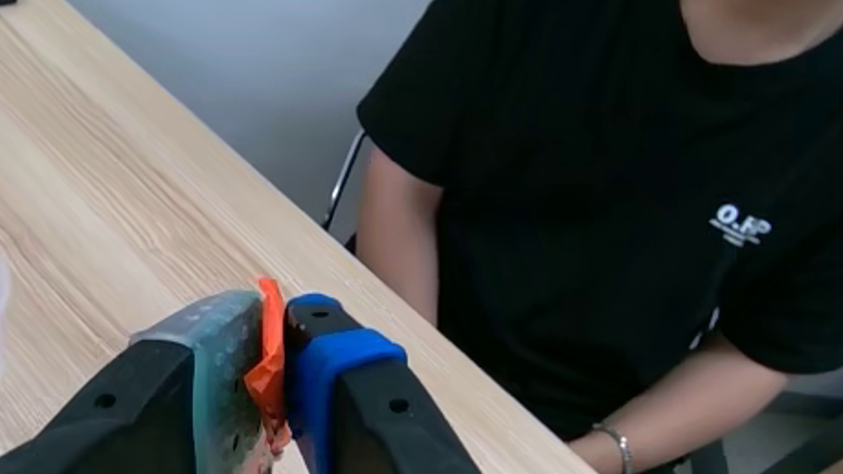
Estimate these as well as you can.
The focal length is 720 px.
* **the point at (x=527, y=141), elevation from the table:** 8.5 cm
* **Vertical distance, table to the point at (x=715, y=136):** 15.8 cm
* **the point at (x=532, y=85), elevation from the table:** 12.6 cm
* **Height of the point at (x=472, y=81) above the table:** 10.2 cm
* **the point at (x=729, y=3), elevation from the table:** 24.6 cm
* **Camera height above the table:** 42.1 cm
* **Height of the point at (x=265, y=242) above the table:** 0.0 cm
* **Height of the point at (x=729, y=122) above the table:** 17.1 cm
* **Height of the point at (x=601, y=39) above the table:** 18.1 cm
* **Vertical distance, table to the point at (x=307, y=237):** 0.0 cm
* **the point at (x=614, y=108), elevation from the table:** 14.2 cm
